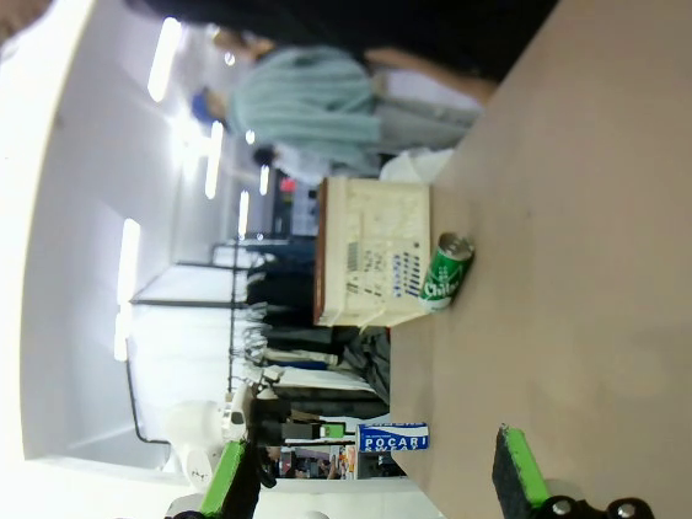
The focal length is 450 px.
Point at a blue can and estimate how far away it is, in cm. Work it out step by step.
Position in the image: (374, 437)
Endpoints: (356, 438), (428, 435)
Span in the image = sqrt((428 - 356)^2 + (438 - 435)^2) = 72 px
Real span: about 13.2 cm
Distance from the camera = focal length * real span / span in the image = 450 * 13.2 / 72 = 82.5 cm
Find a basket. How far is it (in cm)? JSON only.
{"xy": [376, 226], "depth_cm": 81.1}
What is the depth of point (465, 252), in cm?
61.2
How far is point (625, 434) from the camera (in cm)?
28.4
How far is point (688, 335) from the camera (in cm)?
22.9
